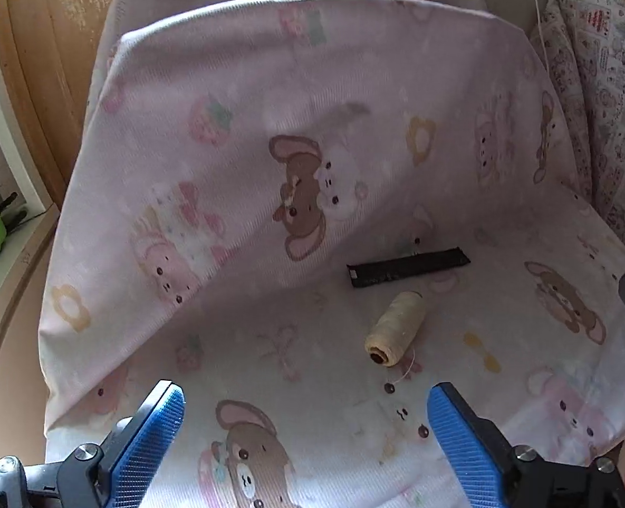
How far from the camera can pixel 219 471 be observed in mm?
140

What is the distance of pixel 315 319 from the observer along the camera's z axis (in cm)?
21.6

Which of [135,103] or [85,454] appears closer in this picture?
[85,454]

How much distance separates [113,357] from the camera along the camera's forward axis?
0.17 metres

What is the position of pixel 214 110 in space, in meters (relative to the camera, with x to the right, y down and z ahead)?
(-0.055, -0.084, 0.169)

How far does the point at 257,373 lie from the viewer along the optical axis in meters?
0.19

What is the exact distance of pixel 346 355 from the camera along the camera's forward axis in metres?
0.19

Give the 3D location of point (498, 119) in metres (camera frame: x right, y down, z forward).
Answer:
(0.151, -0.115, 0.219)

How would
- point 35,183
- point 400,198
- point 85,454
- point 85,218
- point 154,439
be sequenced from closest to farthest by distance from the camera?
point 85,454
point 154,439
point 85,218
point 400,198
point 35,183

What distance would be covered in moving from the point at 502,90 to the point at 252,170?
8.12 inches

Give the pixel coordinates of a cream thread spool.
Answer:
[395,328]

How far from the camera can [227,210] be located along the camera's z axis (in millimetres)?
185

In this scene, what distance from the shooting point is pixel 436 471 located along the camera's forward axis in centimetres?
13.1

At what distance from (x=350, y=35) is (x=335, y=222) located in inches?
5.01

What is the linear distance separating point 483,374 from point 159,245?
8.40 inches

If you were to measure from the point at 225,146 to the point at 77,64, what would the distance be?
0.52 m

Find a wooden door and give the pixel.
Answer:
(53, 47)

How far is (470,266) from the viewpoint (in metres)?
0.24

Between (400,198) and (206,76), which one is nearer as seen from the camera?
(206,76)

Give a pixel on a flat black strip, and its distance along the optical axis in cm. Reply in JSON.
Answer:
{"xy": [409, 266], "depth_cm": 24.3}
